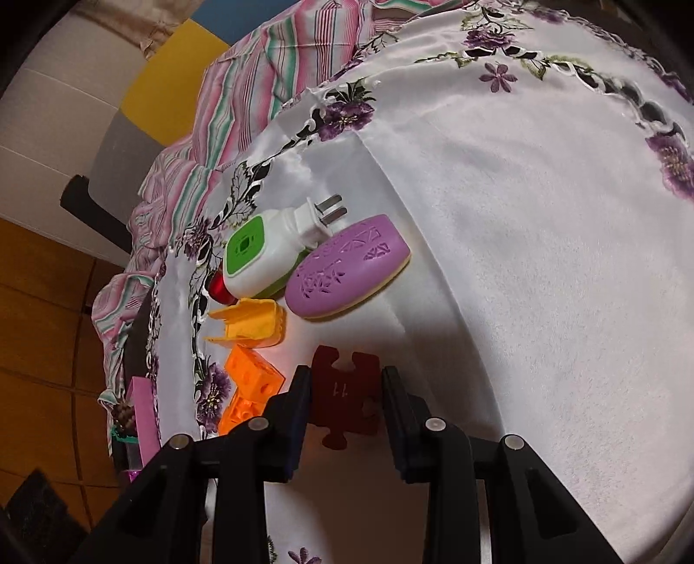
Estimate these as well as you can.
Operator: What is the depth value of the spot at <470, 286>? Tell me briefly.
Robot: Looks like 114 millimetres.
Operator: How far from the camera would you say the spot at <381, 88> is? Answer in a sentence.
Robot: I'd estimate 176 millimetres.
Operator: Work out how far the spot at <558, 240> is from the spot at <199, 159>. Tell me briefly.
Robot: Just about 673 millimetres.
